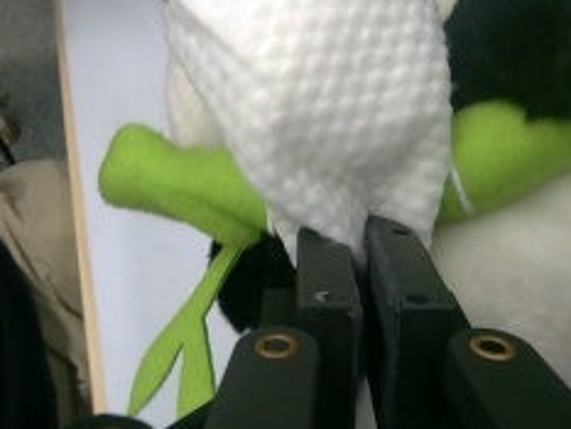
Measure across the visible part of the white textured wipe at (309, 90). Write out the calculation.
True size: about 4.9 cm
Edges: (198, 94), (450, 85)
Apparent size = sqrt((450 - 198)^2 + (94 - 85)^2) = 252 px
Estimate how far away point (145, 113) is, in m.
0.27
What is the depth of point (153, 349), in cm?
20.0
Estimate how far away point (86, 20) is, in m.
0.31
